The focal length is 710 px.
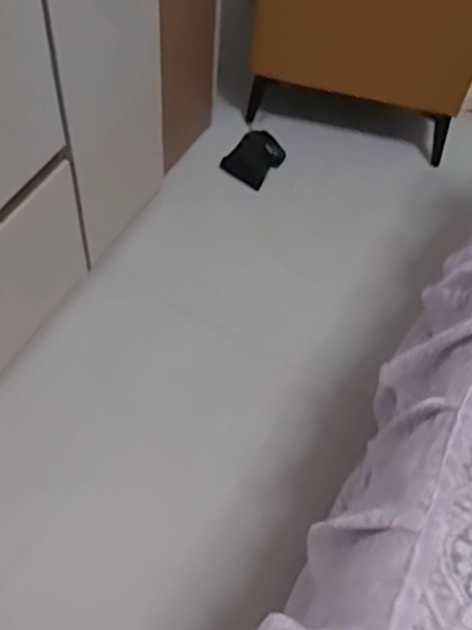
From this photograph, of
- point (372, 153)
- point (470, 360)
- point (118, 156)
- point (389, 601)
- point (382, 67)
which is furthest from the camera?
point (372, 153)

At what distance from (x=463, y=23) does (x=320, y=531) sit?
935 mm

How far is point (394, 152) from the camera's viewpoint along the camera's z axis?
140.0cm

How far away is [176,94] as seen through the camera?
4.068 ft

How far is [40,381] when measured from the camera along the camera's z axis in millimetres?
1312

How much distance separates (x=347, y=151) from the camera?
1.400 meters

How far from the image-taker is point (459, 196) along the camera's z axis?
4.440ft

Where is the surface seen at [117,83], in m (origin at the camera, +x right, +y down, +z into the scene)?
(-0.179, -0.347, 1.068)

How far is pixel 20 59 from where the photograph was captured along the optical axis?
0.795 metres

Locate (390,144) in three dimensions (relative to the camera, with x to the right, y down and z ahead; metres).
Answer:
(0.304, -0.335, 1.407)

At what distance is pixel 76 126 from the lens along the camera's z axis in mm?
1060

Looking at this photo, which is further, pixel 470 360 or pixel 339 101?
pixel 339 101

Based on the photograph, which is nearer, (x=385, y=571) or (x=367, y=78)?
(x=385, y=571)

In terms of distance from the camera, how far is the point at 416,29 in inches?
47.49

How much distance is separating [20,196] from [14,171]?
0.049 metres

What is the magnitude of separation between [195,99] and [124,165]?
23.7 centimetres

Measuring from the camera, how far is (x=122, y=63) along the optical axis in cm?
105.9

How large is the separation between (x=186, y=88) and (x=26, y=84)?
486 millimetres

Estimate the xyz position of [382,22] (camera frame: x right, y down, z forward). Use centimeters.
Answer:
(24.7, -49.2, 120.9)

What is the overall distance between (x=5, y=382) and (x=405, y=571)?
75.7 centimetres

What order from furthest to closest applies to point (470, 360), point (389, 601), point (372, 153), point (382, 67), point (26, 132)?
point (372, 153), point (382, 67), point (26, 132), point (470, 360), point (389, 601)

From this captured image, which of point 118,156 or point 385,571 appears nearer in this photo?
point 385,571

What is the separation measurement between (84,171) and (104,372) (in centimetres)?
41.8
